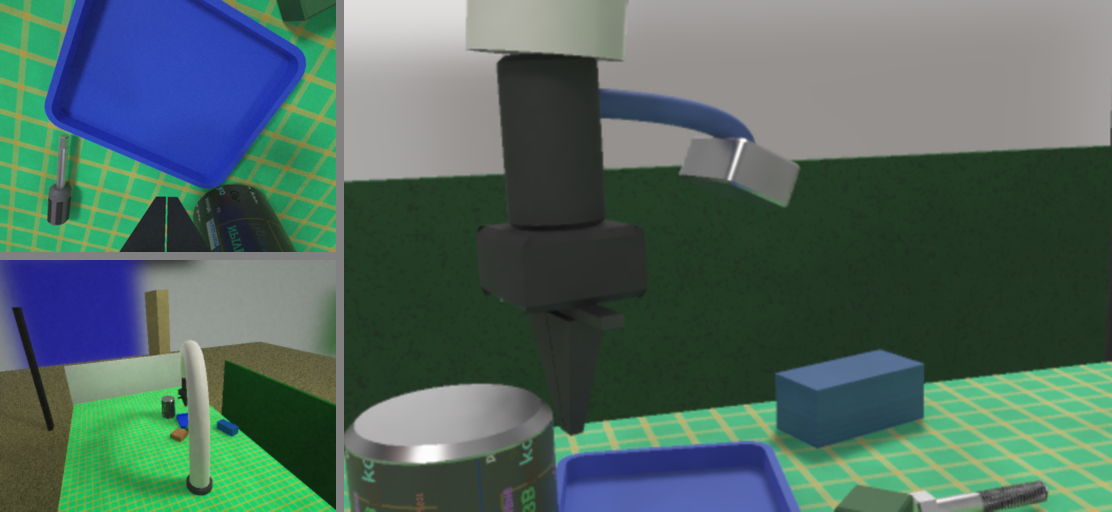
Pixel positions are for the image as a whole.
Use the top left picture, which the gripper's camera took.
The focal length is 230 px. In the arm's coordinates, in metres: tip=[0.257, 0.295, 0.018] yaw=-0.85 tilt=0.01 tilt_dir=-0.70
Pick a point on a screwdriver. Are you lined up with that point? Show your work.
Screwdriver: at (60, 188)
Going straight down, the gripper lands at: (167, 147)
Error right in the image ≈ -0.092 m
Error up in the image ≈ -0.038 m
Image right, in the arm's axes = (cos(yaw), sin(yaw)) = (cos(-0.85), sin(-0.85)) = (0.660, -0.751)
Image up, in the arm's axes = (-sin(yaw), cos(yaw)) = (0.751, 0.660)
Move = error right × image right + error up × image up = -0.092 × (0.660, -0.751) + (-0.038) × (0.751, 0.660) = (-0.089, 0.044) m
New position = tip + move = (0.257, 0.295) + (-0.089, 0.044) = (0.168, 0.339) m
Distance to move = √((-0.089)² + 0.044²) = 0.099 m
Lined up (within 0.02 m)? 0.099 ≥ 0.02, so no
